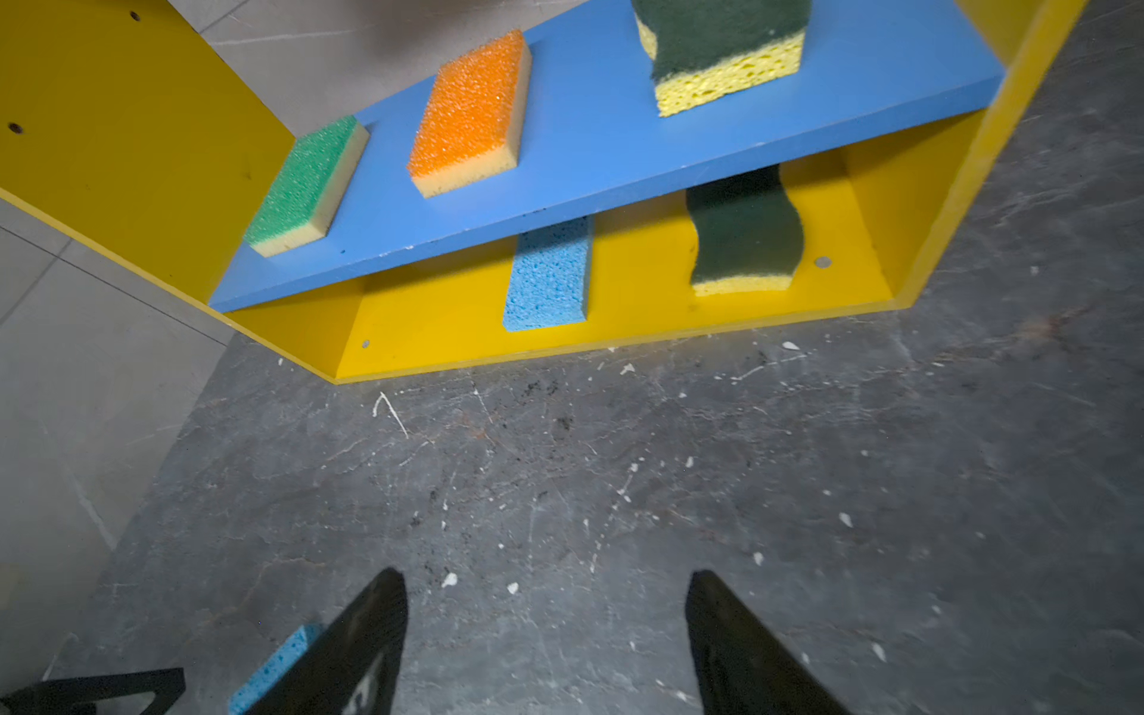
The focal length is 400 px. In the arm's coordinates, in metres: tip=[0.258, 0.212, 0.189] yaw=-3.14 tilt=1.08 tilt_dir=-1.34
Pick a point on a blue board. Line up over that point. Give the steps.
Blue board: pixel (900, 65)
Where the gripper would land: (661, 611)
Offset right in the picture: about 0.146 m
Offset up in the picture: about 0.174 m
Picture right, in the arm's axes = (cos(yaw), sin(yaw)) = (cos(-3.14), sin(-3.14)) = (-1.000, -0.002)
Picture up, in the arm's axes = (-sin(yaw), cos(yaw)) = (0.002, -1.000)
Move = offset right * picture right + offset up * picture up = 0.146 * (-1.000, -0.002) + 0.174 * (0.002, -1.000) = (-0.146, -0.174) m
Goal = tip + move = (0.258, 0.212) + (-0.146, -0.174) = (0.112, 0.038) m
Distance to move = sqrt((-0.146)^2 + (-0.174)^2) = 0.227 m
Already lined up (within 0.02 m)? 0.227 >= 0.02, so no
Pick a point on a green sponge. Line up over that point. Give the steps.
Green sponge: pixel (291, 221)
Where the gripper would land: (661, 611)
Offset right in the picture: about -0.204 m
Offset up in the picture: about 0.228 m
Picture right, in the arm's axes = (cos(yaw), sin(yaw)) = (cos(-3.14), sin(-3.14)) = (-1.000, -0.002)
Picture up, in the arm's axes = (-sin(yaw), cos(yaw)) = (0.002, -1.000)
Move = offset right * picture right + offset up * picture up = -0.204 * (-1.000, -0.002) + 0.228 * (0.002, -1.000) = (0.204, -0.228) m
Goal = tip + move = (0.258, 0.212) + (0.204, -0.228) = (0.462, -0.016) m
Distance to move = sqrt(0.204^2 + (-0.228)^2) = 0.306 m
Already lined up (within 0.02 m)? 0.306 >= 0.02, so no
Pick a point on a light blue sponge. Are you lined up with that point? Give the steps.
Light blue sponge: pixel (546, 299)
Where the gripper would land: (661, 611)
Offset right in the picture: about -0.060 m
Offset up in the picture: about 0.217 m
Picture right, in the arm's axes = (cos(yaw), sin(yaw)) = (cos(-3.14), sin(-3.14)) = (-1.000, -0.002)
Picture up, in the arm's axes = (-sin(yaw), cos(yaw)) = (0.002, -1.000)
Move = offset right * picture right + offset up * picture up = -0.060 * (-1.000, -0.002) + 0.217 * (0.002, -1.000) = (0.060, -0.217) m
Goal = tip + move = (0.258, 0.212) + (0.060, -0.217) = (0.318, -0.005) m
Distance to move = sqrt(0.060^2 + (-0.217)^2) = 0.225 m
Lined up (within 0.02 m)? 0.225 >= 0.02, so no
